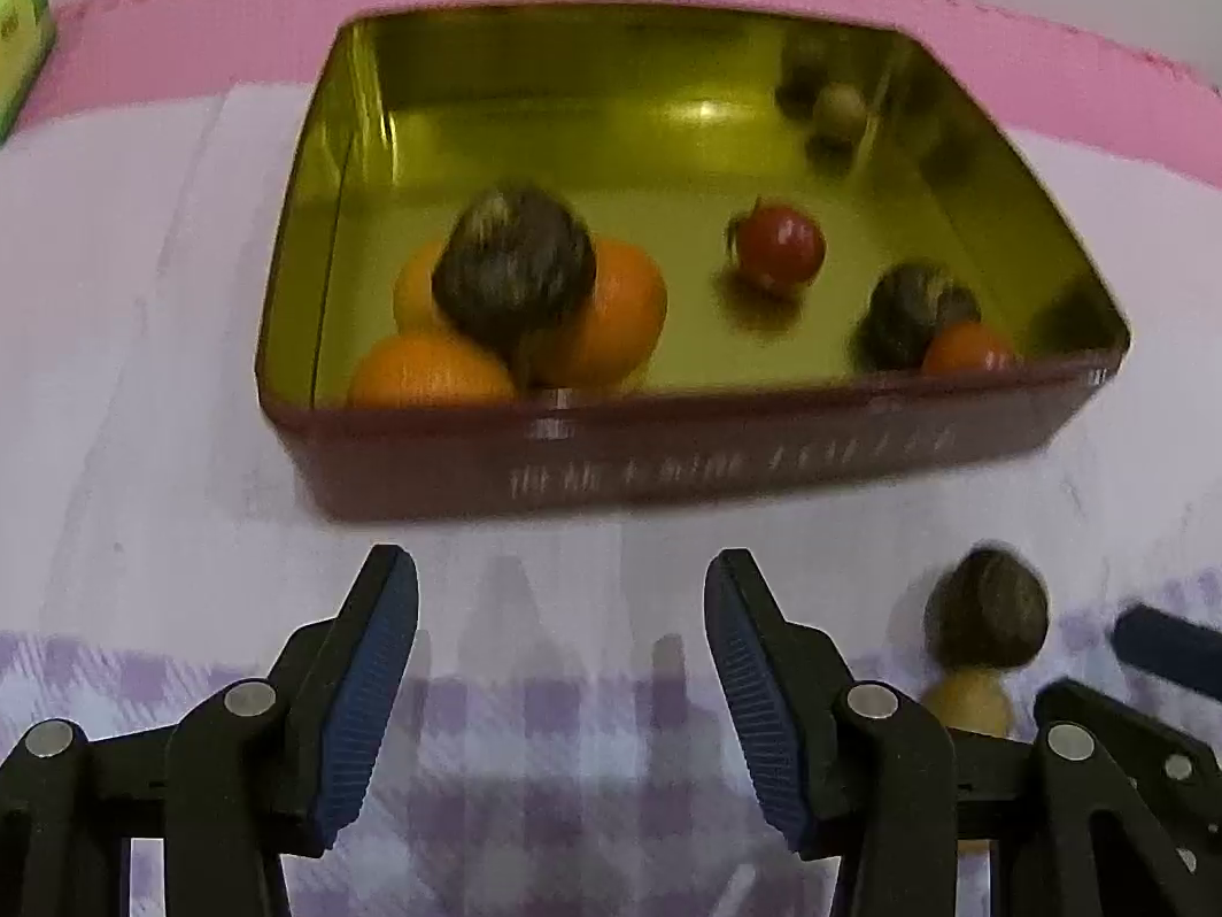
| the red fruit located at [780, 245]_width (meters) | 0.029 |
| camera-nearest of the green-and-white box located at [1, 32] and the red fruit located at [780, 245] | red fruit |
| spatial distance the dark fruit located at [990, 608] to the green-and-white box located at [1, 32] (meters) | 0.492 |
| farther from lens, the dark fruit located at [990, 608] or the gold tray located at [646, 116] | gold tray |
